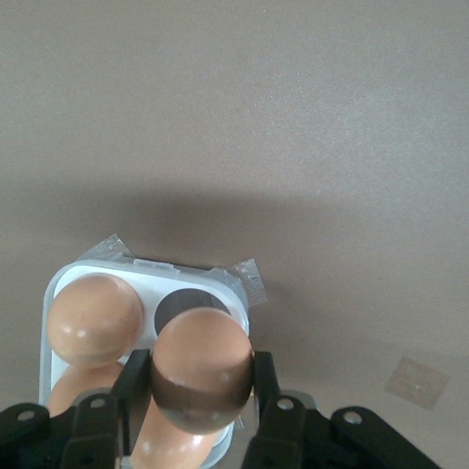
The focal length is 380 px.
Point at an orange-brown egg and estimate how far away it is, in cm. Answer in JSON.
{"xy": [75, 381], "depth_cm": 17.7}
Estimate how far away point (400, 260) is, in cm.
19.9
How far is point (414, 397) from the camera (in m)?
0.210
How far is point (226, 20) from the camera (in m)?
0.190
